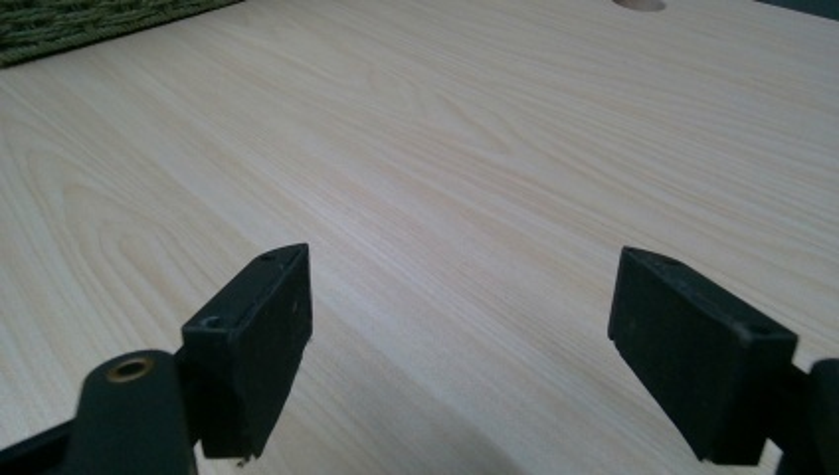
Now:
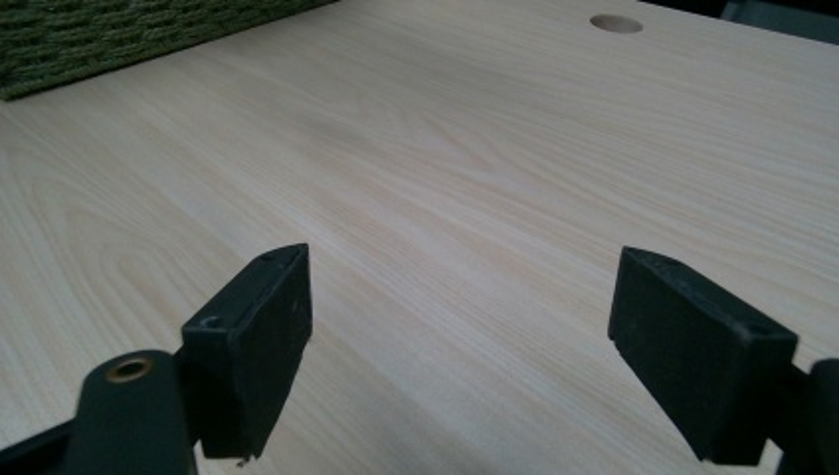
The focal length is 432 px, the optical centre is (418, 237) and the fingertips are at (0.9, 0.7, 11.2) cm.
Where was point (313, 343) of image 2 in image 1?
[321, 333]
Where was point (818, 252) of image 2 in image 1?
out of view
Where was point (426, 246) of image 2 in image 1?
[441, 231]
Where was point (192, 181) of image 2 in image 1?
[195, 157]
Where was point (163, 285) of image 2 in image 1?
[165, 266]
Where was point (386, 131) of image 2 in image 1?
[399, 109]
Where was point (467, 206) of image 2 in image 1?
[485, 190]
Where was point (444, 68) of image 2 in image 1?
[459, 44]
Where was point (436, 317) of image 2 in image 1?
[452, 306]
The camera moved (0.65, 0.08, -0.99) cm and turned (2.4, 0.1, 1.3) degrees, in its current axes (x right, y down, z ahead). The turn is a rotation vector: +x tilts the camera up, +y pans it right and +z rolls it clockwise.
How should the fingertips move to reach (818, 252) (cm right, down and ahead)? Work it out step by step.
In image 1: out of view, so can't triangulate
Estimated depth ≈ 20.5 cm
Right of the camera ≈ 19.2 cm
Down from the camera ≈ 0.7 cm
Offset = (right, down, depth) - fingertips = (19.2, 0.7, 20.5) - (0.9, 0.7, 11.2) = (18.3, 0.0, 9.3) cm
Between the fingers? no
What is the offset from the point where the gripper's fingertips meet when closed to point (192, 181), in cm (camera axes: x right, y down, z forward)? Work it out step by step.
In image 1: (195, 157)
Lens distortion: small
Without the rotation = (195, 157) rotated by (-2.4, -0.1, -1.3) degrees = (194, 181)
Disparity in x = 194 - 192 = 2 px, too small to triangulate
Estimated depth ≈ 23.6 cm
Right of the camera ≈ -12.5 cm
Down from the camera ≈ -3.1 cm
Offset = (right, down, depth) - fingertips = (-12.5, -3.1, 23.6) - (0.9, 0.7, 11.2) = (-13.4, -3.8, 12.4) cm
Between the fingers? no
